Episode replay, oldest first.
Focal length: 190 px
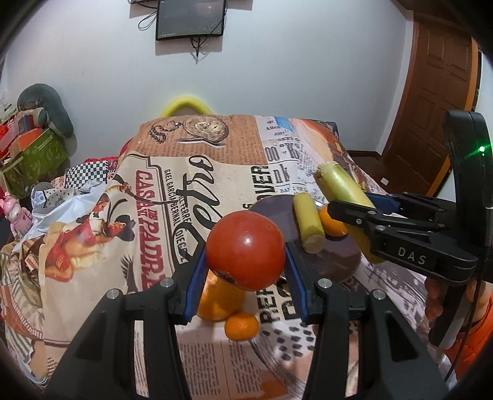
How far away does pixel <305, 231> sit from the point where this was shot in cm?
26.1 cm

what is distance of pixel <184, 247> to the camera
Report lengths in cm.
24.5 cm

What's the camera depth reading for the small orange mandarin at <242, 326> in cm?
15.8 cm

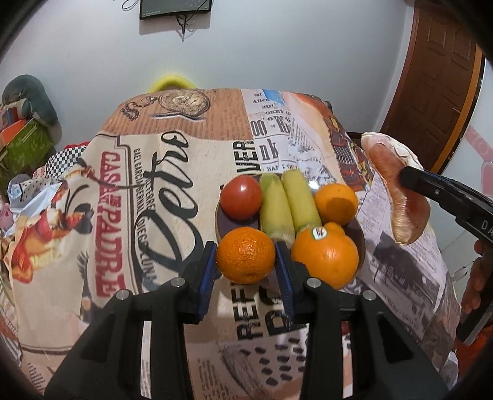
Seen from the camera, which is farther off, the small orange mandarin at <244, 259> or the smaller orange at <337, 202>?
The smaller orange

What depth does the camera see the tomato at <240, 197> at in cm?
19.8 cm

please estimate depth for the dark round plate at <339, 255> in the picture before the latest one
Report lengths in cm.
25.8 cm

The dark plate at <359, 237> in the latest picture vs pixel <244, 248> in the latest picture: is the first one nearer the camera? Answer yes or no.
No

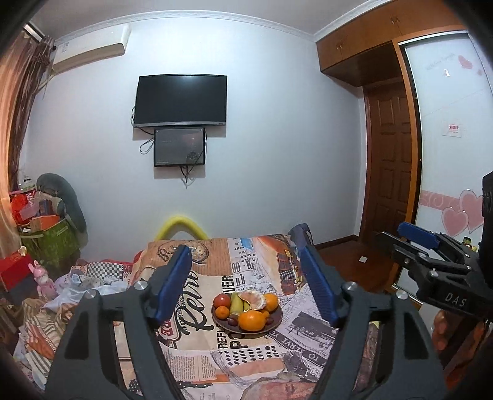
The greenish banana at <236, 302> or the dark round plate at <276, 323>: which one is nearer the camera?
The dark round plate

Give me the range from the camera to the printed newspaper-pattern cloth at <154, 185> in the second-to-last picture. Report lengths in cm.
23.8 cm

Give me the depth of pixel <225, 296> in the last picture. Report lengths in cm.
47.0 cm

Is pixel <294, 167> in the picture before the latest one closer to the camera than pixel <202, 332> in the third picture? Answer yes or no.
Yes

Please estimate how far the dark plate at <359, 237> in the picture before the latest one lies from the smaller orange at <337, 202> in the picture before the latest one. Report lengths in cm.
6.0 cm

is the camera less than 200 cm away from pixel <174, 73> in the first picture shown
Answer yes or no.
Yes

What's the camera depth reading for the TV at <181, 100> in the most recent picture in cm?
122.6 cm

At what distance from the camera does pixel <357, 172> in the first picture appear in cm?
44.7 cm

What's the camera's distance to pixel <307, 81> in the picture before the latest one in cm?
116.4 cm

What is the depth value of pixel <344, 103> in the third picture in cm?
178.7 cm

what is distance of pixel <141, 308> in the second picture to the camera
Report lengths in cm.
6.1 cm

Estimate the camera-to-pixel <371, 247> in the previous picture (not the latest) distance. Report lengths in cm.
22.3 cm

